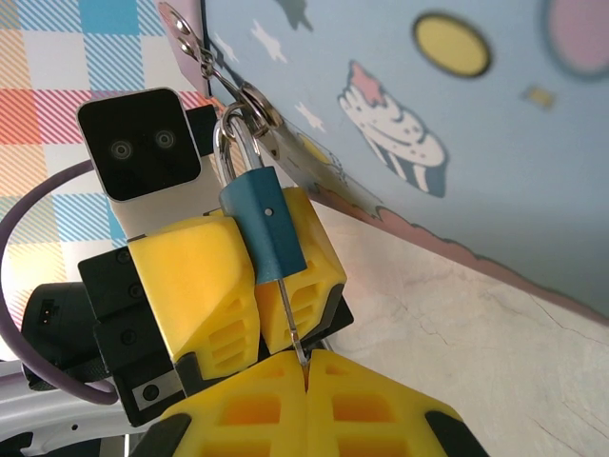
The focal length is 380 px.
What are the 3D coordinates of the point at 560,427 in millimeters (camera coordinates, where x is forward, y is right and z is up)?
(154, 109, -82)

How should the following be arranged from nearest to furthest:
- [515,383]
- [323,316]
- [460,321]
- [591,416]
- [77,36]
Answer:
1. [323,316]
2. [591,416]
3. [515,383]
4. [460,321]
5. [77,36]

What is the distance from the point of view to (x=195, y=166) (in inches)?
6.65

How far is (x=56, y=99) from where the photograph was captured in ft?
2.027

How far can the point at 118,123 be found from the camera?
153 millimetres

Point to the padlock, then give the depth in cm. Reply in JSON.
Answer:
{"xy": [264, 221], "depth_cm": 9.0}

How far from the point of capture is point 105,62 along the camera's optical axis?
2.036 feet

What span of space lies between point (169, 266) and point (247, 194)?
0.025m

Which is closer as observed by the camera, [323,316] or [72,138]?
[323,316]

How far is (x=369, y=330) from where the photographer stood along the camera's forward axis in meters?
0.358

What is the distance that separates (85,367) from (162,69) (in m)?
0.580

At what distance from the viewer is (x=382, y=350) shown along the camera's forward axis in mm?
332

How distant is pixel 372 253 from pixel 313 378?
27.1 cm

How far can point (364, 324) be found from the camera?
1.210 feet

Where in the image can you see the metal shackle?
(223, 150)

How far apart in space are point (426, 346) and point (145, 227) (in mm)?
198

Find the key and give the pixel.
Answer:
[291, 324]

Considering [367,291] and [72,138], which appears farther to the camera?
[72,138]

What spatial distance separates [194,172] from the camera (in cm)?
16.9

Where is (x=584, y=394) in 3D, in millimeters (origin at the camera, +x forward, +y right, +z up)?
(143, 110, -64)
